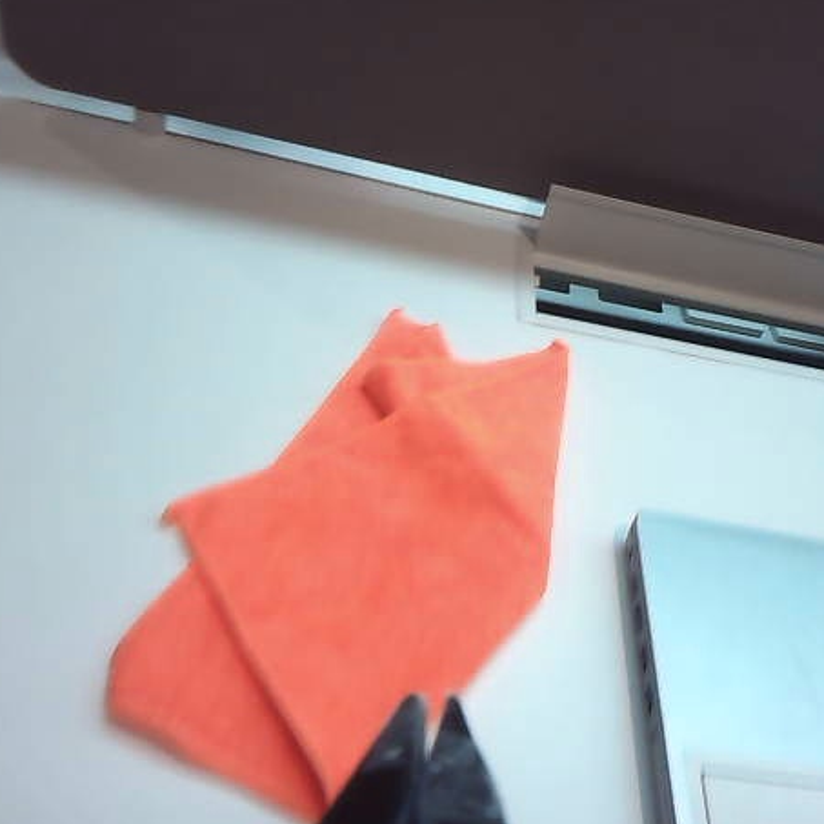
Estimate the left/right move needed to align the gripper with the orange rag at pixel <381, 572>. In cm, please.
left: 5.6
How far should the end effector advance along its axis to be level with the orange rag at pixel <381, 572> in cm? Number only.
24.3
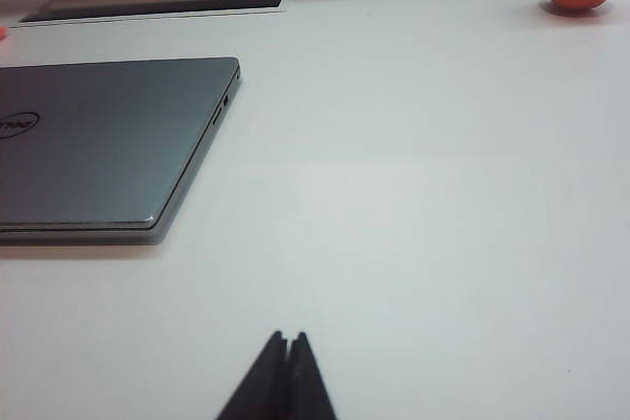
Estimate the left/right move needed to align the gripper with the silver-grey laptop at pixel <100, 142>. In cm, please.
left: 17.2
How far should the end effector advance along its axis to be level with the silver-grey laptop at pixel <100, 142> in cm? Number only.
24.8
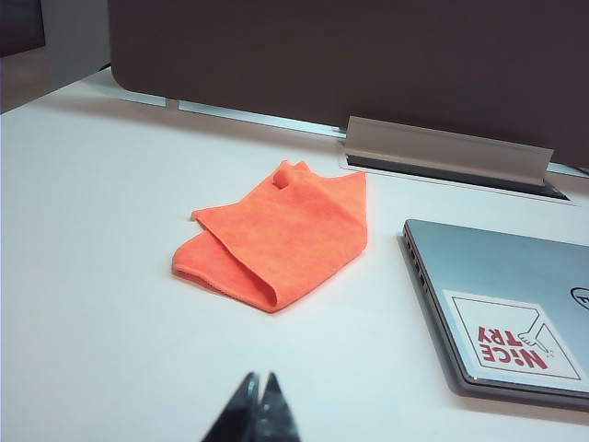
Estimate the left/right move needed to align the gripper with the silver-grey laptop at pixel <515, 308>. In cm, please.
right: 19.2
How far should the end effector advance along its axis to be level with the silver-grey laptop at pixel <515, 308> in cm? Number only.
21.9
